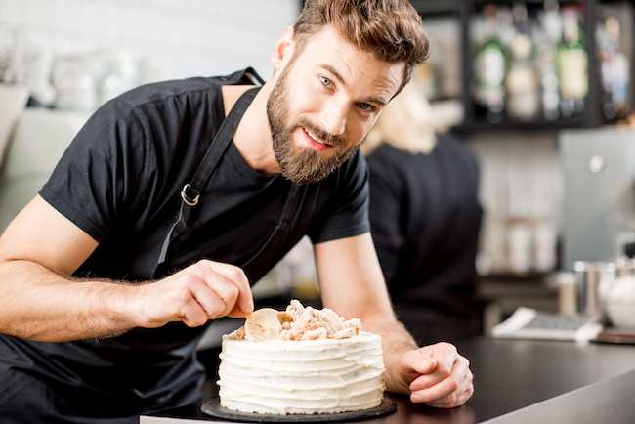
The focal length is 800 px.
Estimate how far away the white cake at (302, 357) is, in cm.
104.5
